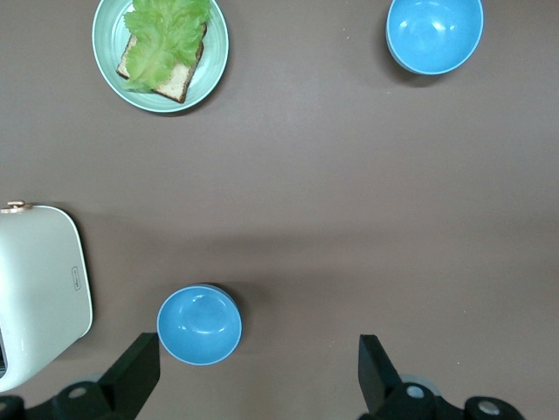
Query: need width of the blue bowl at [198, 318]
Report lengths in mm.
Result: 137
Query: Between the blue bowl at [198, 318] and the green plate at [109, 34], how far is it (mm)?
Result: 472
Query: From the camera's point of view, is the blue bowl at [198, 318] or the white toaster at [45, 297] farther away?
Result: blue bowl
